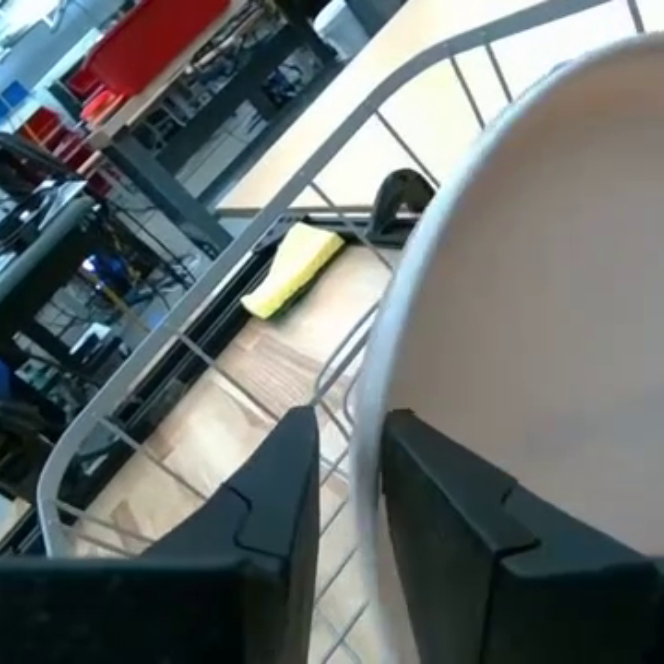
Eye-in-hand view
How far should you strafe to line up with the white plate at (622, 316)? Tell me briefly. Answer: 7.3 cm to the right.
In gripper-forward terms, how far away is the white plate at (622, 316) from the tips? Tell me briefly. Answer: 5.1 cm along the approach axis.
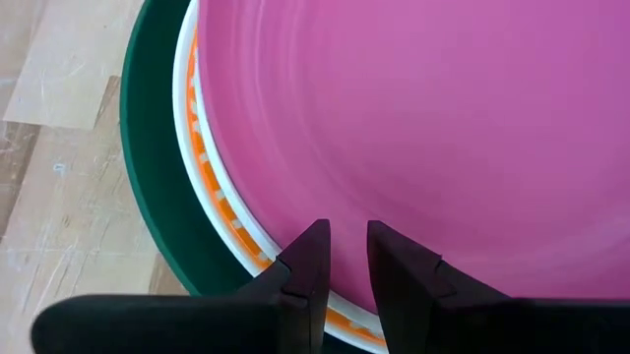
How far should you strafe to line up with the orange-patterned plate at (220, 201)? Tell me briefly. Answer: 4.5 cm to the left.
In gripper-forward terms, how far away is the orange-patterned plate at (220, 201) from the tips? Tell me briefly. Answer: 0.8 cm along the approach axis.
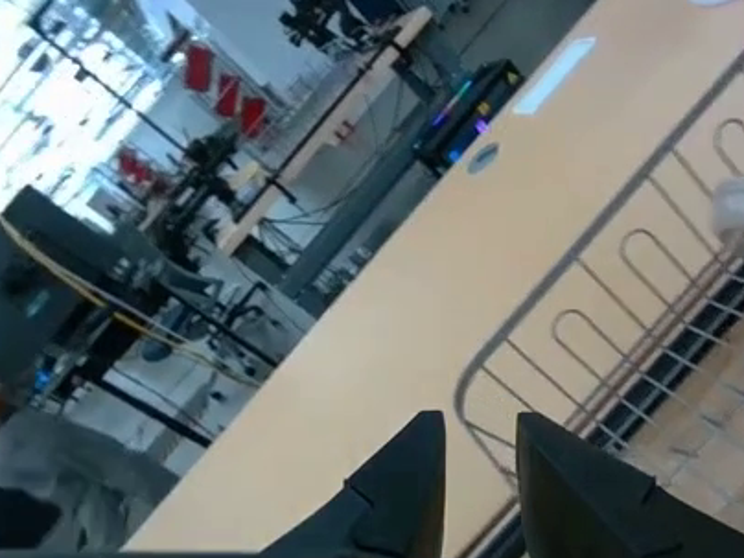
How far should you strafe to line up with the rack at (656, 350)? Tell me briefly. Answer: 18.7 cm to the right.
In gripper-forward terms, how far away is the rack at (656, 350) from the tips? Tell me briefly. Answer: 37.9 cm along the approach axis.
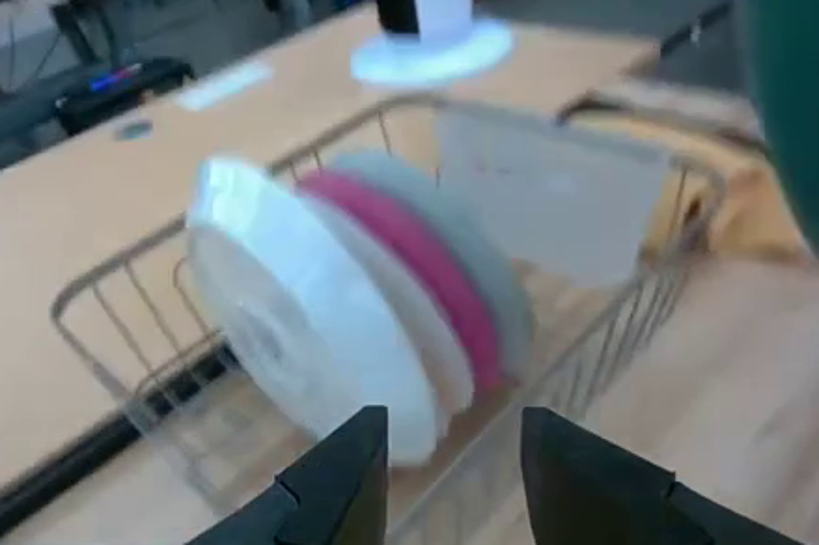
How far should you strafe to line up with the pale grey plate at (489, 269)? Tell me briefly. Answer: 4.4 cm to the right.
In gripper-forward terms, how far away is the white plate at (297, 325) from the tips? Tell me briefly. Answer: 21.2 cm along the approach axis.
